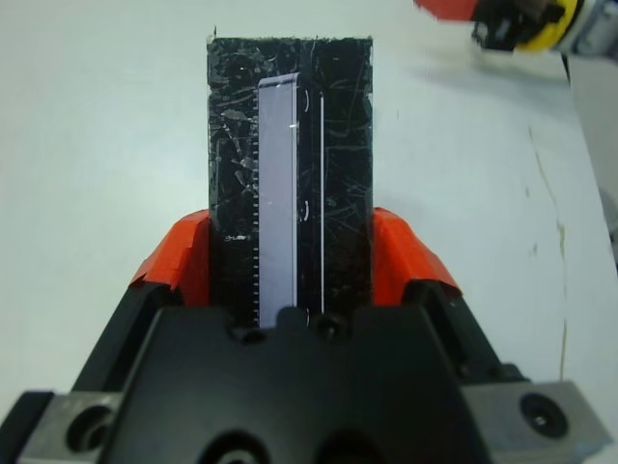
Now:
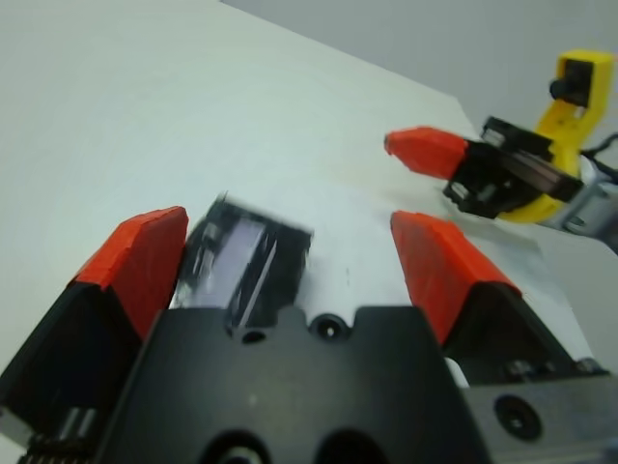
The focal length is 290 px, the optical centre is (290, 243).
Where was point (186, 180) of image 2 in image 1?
hidden
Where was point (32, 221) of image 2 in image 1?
[175, 127]
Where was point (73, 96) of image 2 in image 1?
[149, 30]
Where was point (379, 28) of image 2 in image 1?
out of view
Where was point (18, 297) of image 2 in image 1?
[190, 166]
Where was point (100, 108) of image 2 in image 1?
[172, 36]
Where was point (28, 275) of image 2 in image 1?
[189, 155]
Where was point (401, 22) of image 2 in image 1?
out of view
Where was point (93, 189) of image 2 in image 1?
[198, 101]
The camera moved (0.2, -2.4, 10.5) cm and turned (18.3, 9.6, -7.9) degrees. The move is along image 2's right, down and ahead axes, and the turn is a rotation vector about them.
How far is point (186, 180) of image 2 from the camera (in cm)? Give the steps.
In image 1: hidden, so can't triangulate
Estimated depth ≈ 20.6 cm
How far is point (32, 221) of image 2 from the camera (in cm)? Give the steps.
In image 1: (175, 127)
Lens distortion: small
With the camera's turn undone = (175, 127) rotated by (-18.3, -9.6, 7.9) degrees = (138, 203)
Parallax in x = 138 - 32 = 106 px
Pixels from centre = 138 - 290 = -152 px
Depth = (focal length × move right - pixels from centre × move ahead) / parallax = (290 × 0.2 - (-152) × 10.5) / 106 = (58 - (-1596)) / 106 = 1654 / 106 = 15.6 cm
